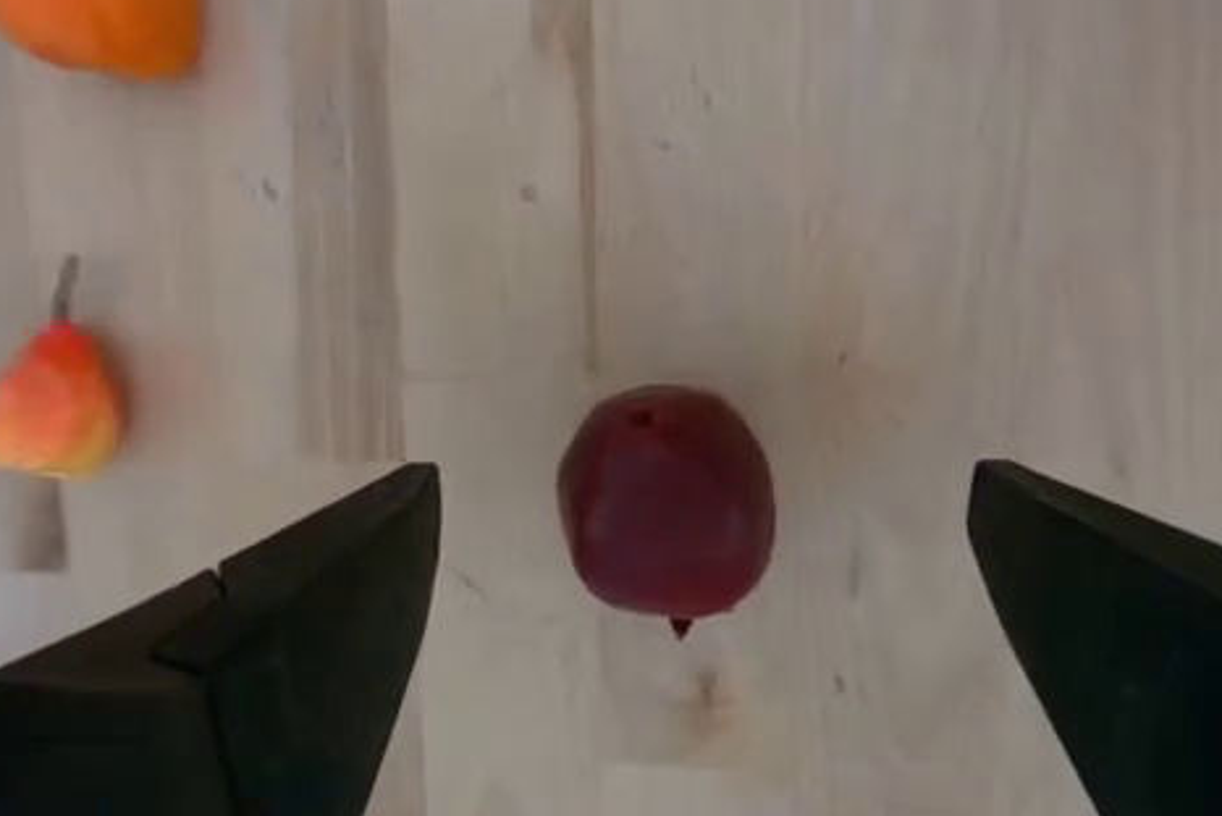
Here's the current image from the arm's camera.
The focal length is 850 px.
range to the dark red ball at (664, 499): 16.0 cm
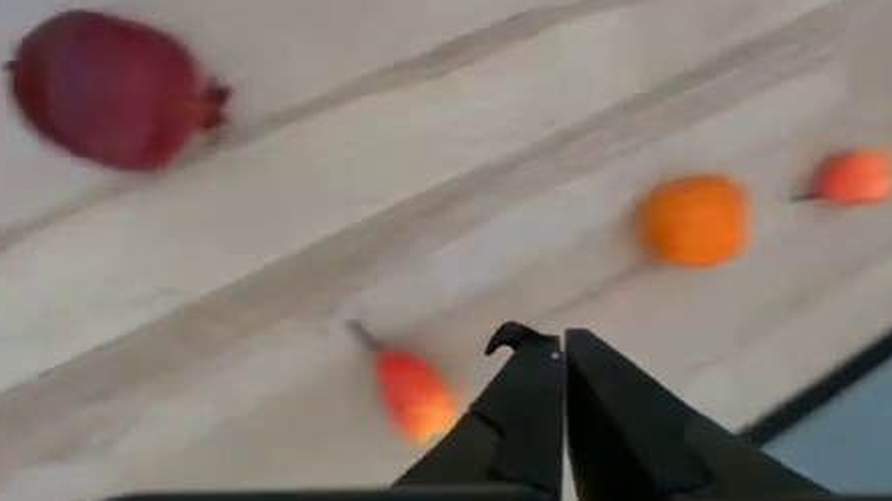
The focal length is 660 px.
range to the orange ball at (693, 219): 26.9 cm
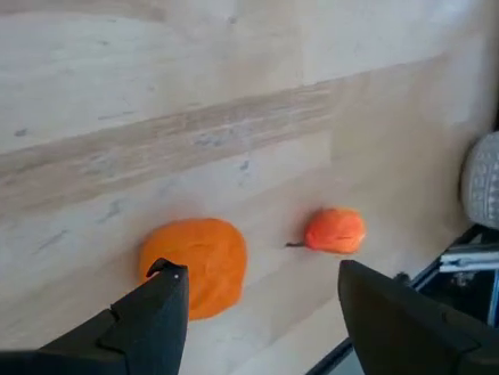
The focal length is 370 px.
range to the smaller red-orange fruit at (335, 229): 20.1 cm
